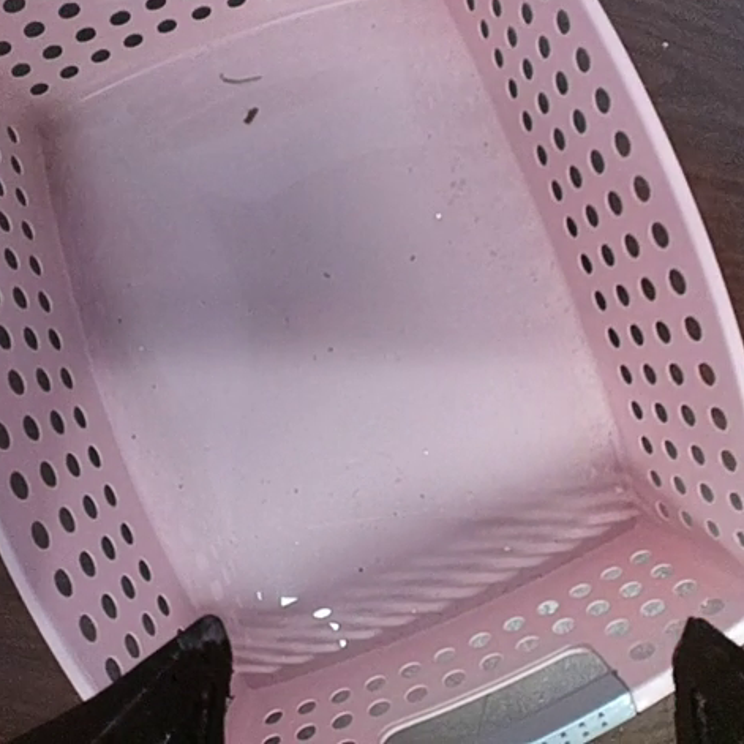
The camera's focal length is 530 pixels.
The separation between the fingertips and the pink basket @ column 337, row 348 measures 130 mm.
